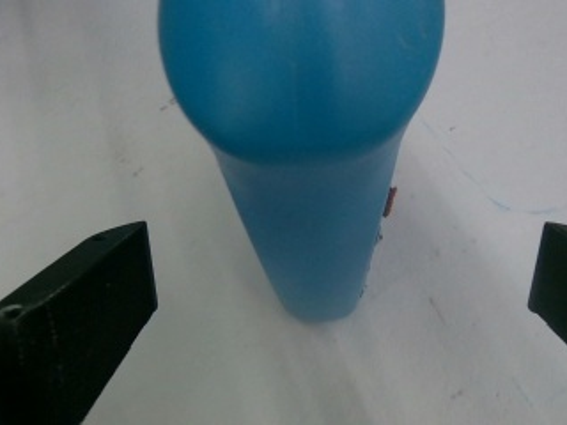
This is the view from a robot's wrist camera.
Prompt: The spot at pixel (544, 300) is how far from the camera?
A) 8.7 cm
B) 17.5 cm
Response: A

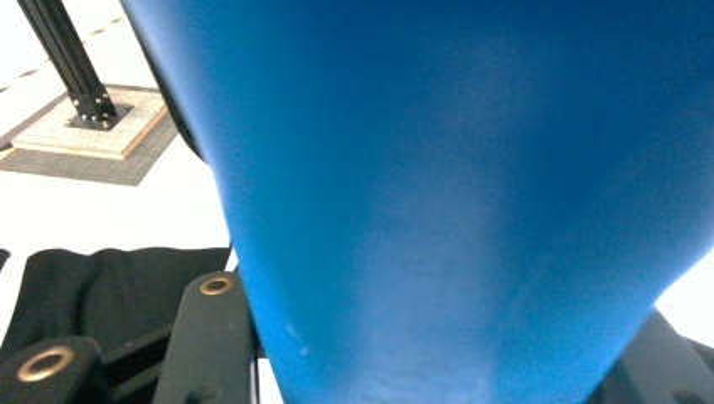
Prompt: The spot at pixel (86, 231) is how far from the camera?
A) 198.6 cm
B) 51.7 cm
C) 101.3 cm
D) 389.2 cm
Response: C

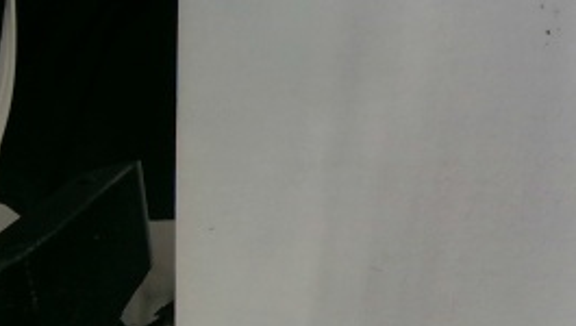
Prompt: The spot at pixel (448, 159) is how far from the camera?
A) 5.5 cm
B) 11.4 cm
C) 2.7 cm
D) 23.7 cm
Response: D

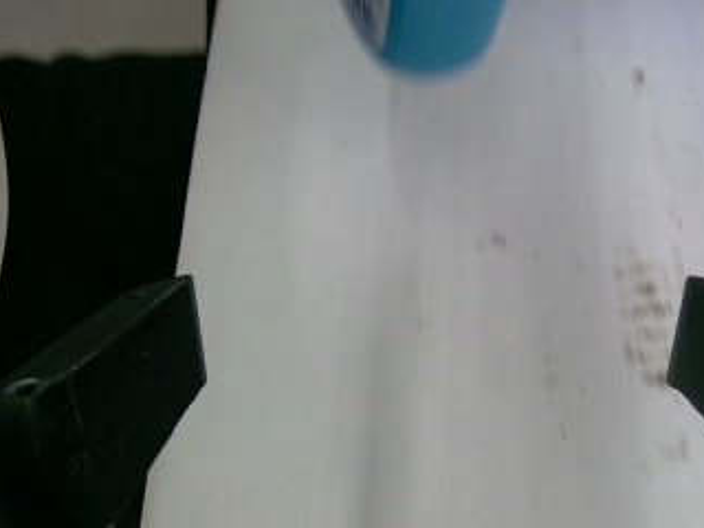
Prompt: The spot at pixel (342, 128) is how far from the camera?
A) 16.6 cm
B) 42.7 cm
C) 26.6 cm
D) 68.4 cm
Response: C

